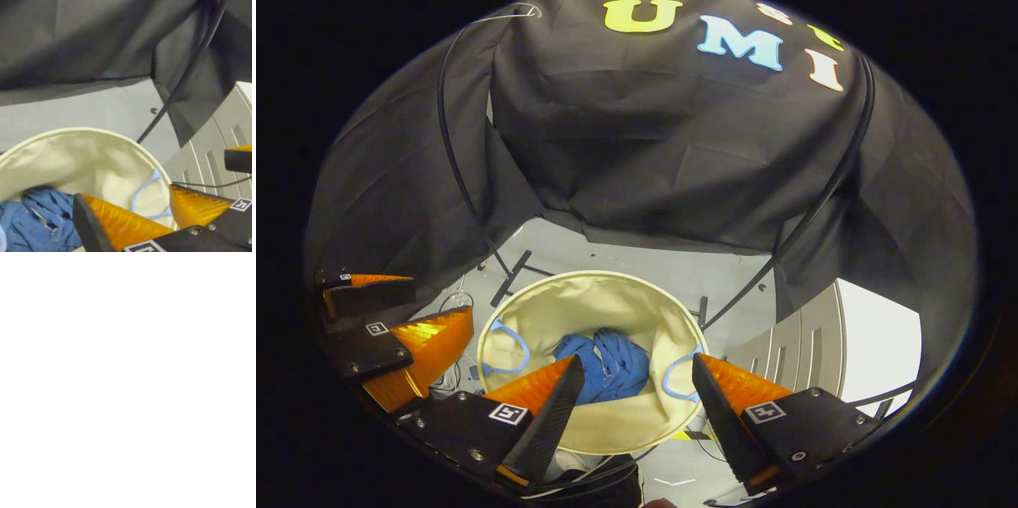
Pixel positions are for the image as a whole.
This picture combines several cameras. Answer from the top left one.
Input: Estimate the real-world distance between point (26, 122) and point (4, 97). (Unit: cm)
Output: That's roughly 21 cm.
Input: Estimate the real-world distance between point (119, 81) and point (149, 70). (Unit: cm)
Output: That's roughly 23 cm.
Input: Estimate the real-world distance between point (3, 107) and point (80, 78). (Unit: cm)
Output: That's roughly 45 cm.
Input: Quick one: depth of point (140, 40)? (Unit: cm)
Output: Estimated at 122 cm.
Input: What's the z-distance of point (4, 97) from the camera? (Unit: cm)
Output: Roughly 107 cm from the viewpoint.
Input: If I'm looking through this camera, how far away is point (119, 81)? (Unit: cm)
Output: Depth: 139 cm.
